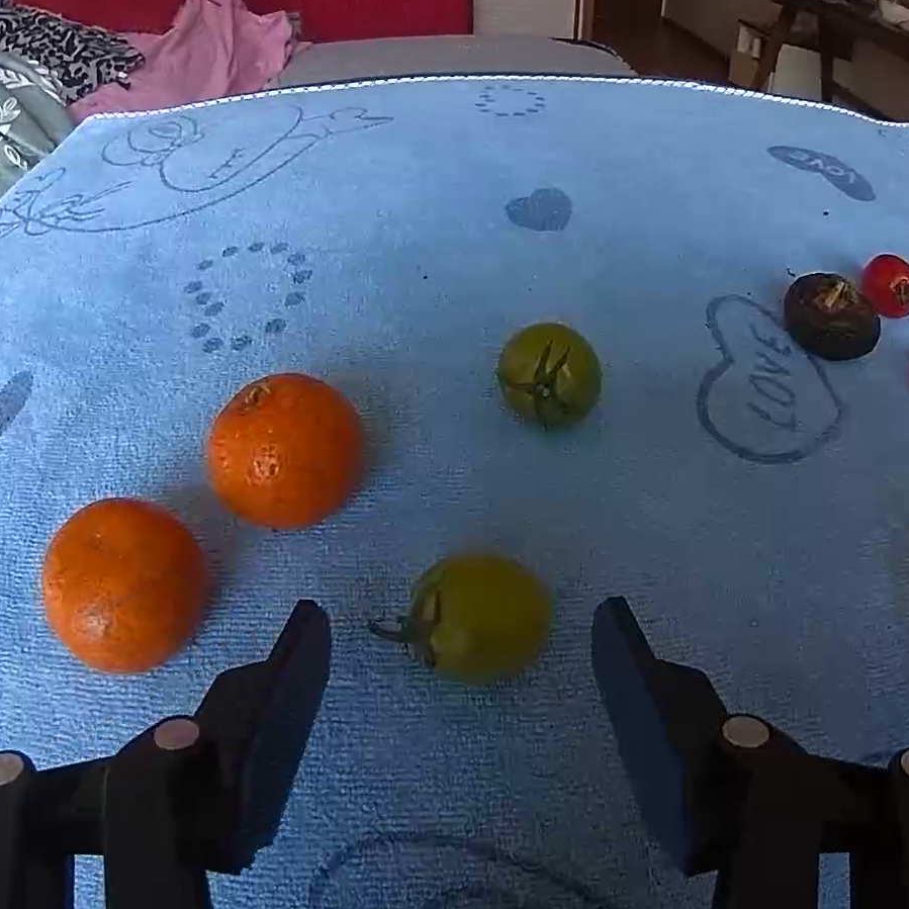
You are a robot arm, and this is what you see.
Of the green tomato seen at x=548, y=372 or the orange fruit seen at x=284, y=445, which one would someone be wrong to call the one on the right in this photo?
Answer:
The orange fruit
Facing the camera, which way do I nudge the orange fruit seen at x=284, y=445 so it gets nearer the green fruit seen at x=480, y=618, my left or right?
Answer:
Left
